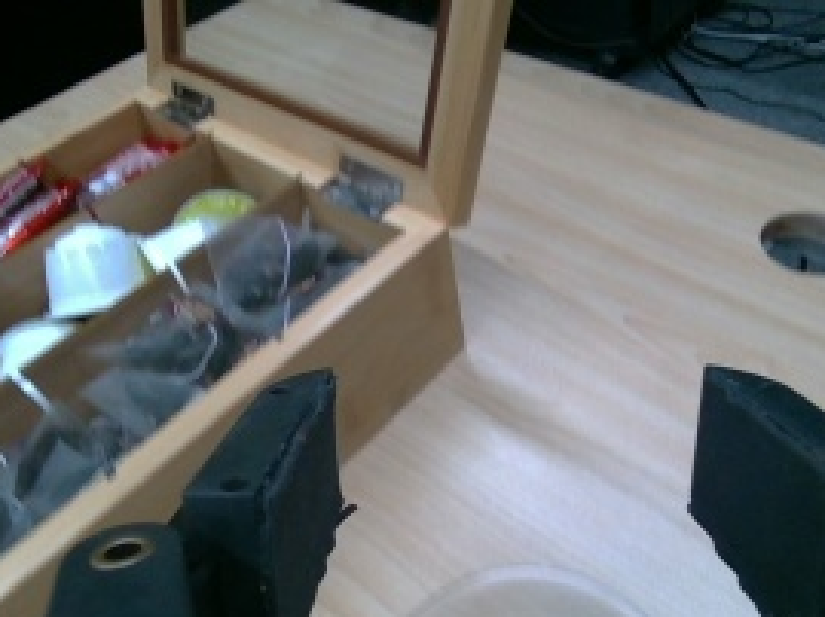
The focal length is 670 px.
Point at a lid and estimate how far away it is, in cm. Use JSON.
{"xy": [359, 83], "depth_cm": 29.8}
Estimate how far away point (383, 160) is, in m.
0.280
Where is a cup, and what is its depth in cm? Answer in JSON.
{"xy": [96, 267], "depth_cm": 27.8}
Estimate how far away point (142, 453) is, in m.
0.209
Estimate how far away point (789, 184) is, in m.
0.373
